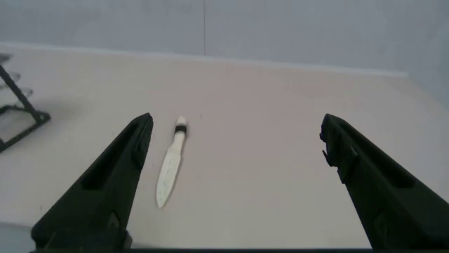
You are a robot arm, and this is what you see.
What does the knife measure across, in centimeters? 2.8
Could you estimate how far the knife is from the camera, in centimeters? 37.5
